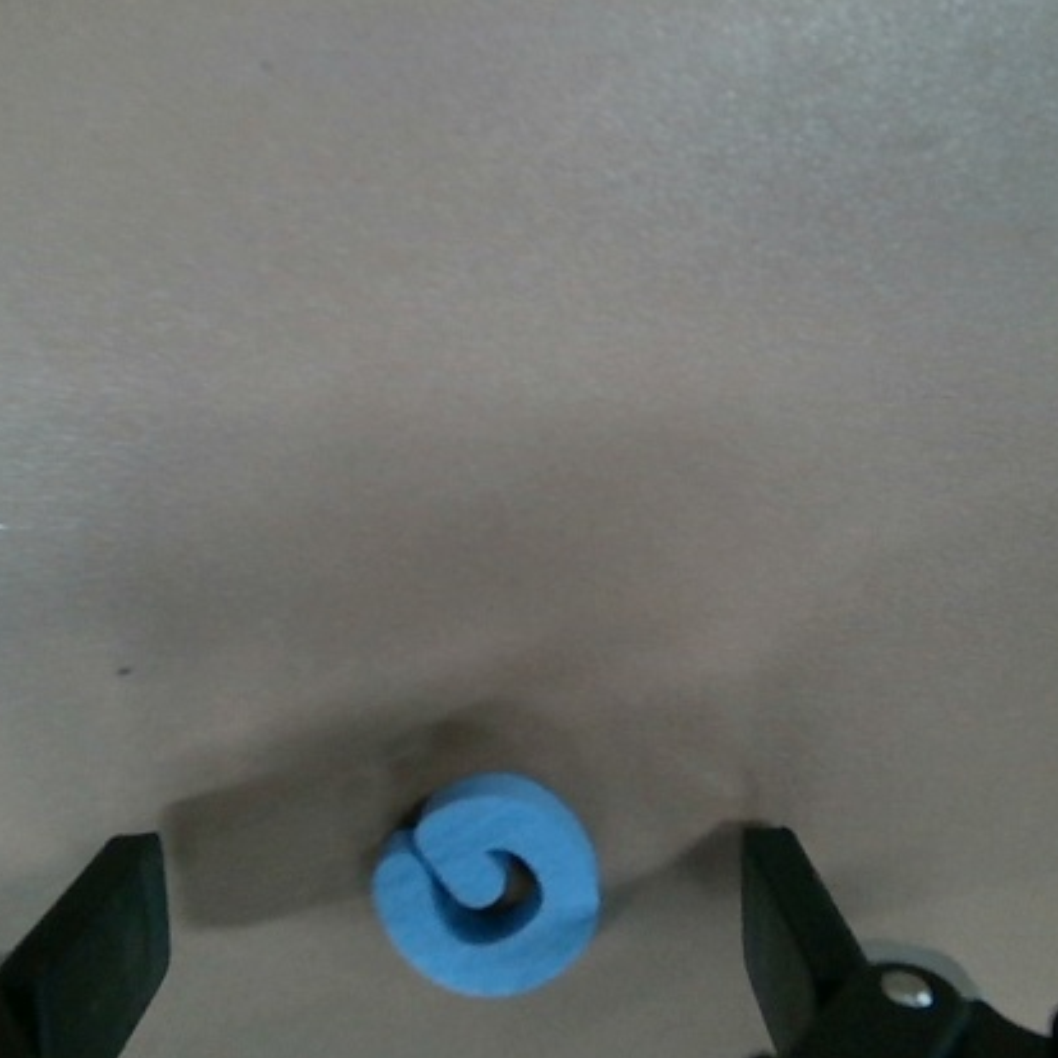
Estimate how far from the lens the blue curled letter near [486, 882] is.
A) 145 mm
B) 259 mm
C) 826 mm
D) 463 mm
A
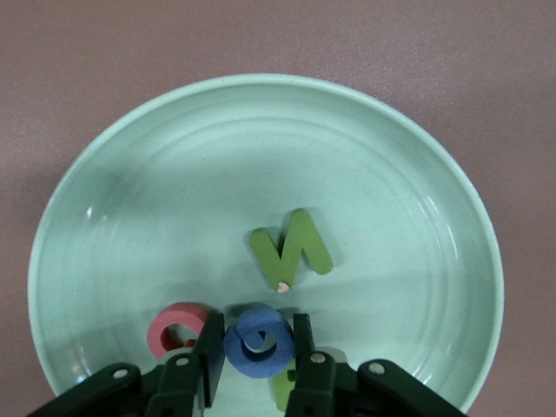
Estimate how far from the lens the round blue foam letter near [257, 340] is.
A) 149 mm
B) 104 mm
A
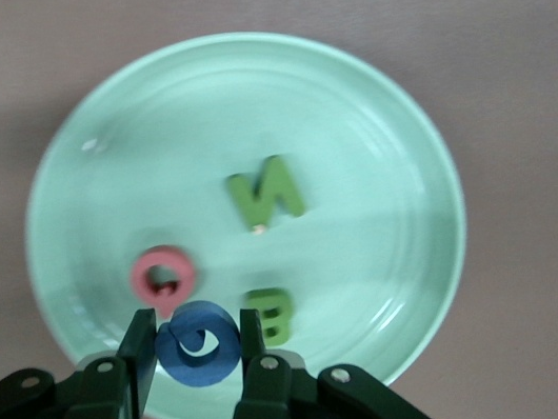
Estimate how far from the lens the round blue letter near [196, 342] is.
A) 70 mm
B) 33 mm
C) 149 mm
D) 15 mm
C
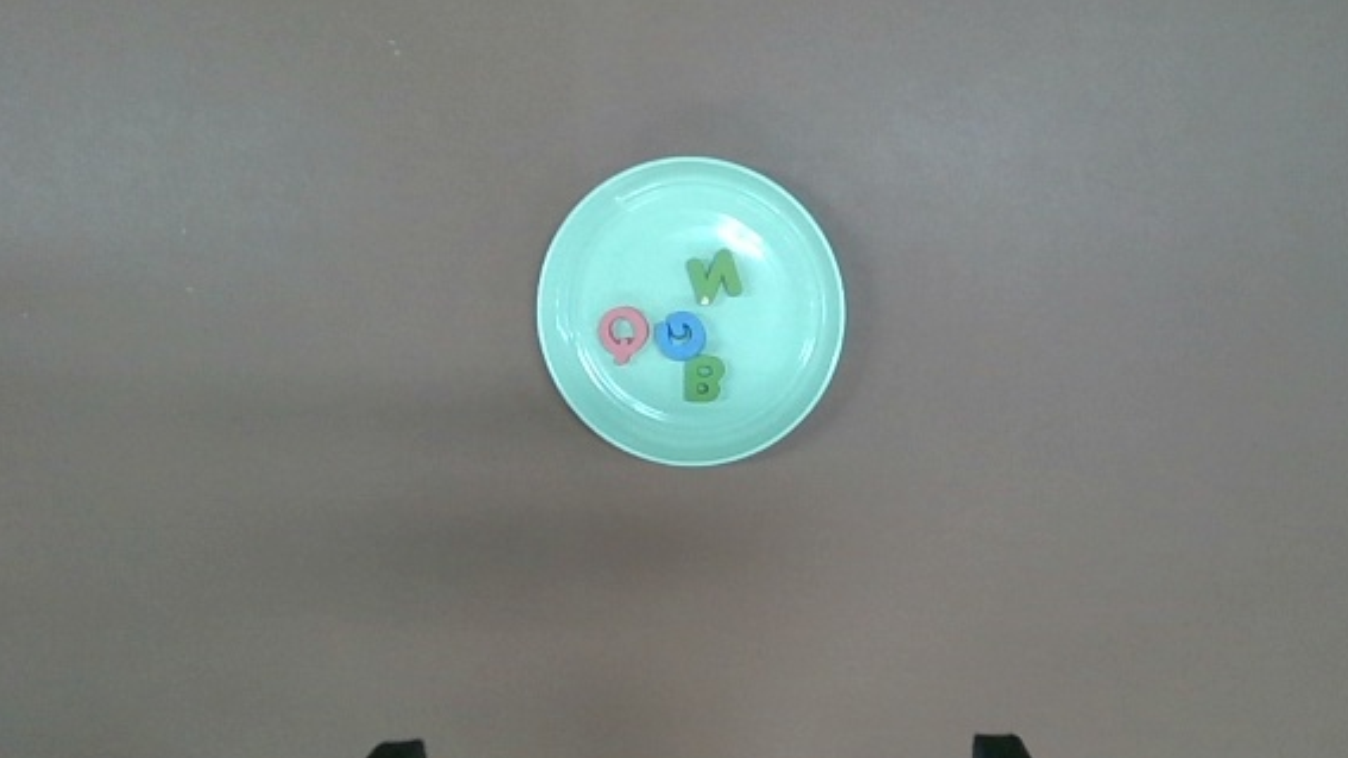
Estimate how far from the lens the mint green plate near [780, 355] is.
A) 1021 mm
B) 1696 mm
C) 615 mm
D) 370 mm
C
